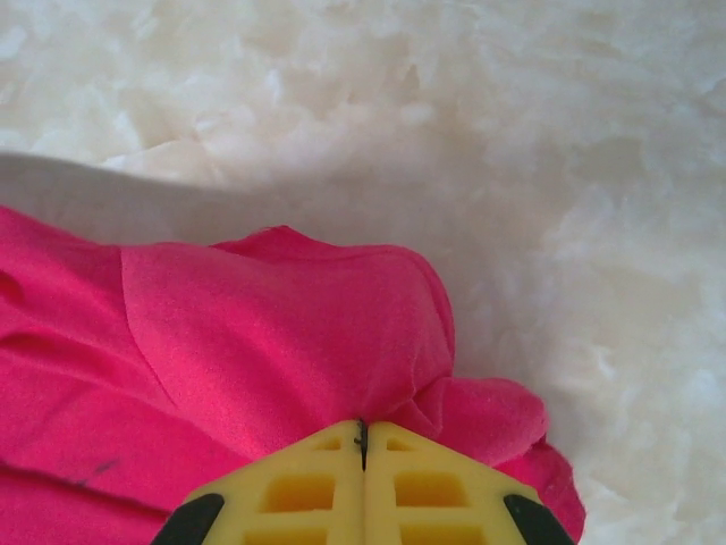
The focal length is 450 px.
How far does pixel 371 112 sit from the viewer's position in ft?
0.79

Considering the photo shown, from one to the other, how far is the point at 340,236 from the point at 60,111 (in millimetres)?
175

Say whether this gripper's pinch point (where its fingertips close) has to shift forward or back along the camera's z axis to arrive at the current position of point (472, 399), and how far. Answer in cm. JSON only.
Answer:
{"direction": "forward", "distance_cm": 8.1}

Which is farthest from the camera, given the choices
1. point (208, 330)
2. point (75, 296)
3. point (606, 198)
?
point (606, 198)

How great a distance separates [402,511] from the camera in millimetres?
62

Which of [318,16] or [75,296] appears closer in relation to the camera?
[75,296]

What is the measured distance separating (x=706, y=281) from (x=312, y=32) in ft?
0.80

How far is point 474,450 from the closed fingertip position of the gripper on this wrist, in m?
0.09

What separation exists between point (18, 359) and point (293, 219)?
15.8 cm

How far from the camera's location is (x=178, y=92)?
246 millimetres

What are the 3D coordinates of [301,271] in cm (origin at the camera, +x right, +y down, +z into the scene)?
(-2.9, -0.3, 20.6)

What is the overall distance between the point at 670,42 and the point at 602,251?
0.12 metres

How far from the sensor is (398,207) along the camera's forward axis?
0.23 metres

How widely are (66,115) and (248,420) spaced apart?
21.4 centimetres

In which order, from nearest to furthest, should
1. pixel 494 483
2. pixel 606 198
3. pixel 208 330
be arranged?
pixel 494 483 < pixel 208 330 < pixel 606 198

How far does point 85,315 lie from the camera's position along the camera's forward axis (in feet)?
0.67

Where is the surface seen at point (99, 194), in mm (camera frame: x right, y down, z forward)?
(-146, -46, 245)

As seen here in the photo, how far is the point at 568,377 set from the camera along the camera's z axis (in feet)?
0.74

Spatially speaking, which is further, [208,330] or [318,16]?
[318,16]

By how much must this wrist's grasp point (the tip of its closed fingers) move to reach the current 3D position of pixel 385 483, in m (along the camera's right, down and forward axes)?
(0.003, -0.004, -0.025)

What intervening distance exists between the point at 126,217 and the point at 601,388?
26.6 centimetres

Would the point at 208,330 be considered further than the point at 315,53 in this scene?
No

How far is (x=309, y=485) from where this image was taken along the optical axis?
0.07 meters

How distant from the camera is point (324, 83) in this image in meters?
0.24

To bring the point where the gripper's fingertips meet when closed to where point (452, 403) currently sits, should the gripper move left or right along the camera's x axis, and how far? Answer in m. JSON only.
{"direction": "right", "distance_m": 0.034}

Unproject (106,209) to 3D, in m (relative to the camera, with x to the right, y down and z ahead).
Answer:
(-0.142, -0.037, 0.244)

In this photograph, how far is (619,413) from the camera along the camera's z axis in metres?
0.22
